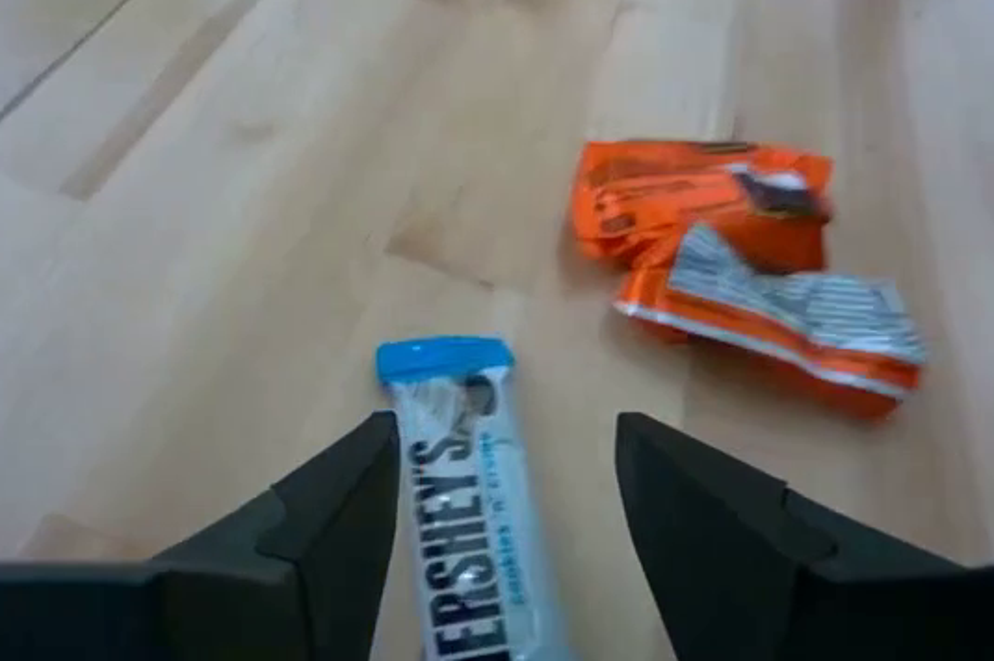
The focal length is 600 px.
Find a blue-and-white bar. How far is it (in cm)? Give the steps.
Location: (469, 494)
Edge pixels: (414, 512), (530, 493)
Apparent size = √((530 - 414)² + (512 - 493)²) = 118 px
Physical size ≈ 2.5 cm
Distance from the camera = focal length × physical size / apparent size = 600 × 2.5 / 118 = 12.7 cm
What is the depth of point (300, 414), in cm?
14.6
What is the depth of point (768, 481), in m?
0.08
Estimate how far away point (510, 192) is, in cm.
18.7
